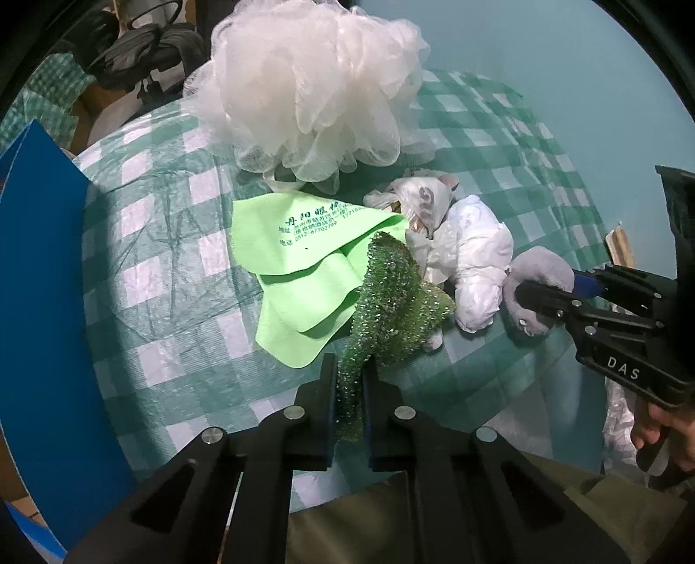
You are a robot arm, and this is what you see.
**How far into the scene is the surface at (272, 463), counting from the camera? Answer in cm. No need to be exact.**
approx. 6 cm

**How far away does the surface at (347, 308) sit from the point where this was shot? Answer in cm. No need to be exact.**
approx. 14 cm

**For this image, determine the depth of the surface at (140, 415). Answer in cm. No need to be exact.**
approx. 13 cm

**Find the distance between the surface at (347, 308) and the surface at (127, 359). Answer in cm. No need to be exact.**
approx. 16 cm

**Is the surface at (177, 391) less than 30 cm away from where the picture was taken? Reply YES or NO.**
YES

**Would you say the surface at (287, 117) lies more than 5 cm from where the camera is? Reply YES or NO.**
YES

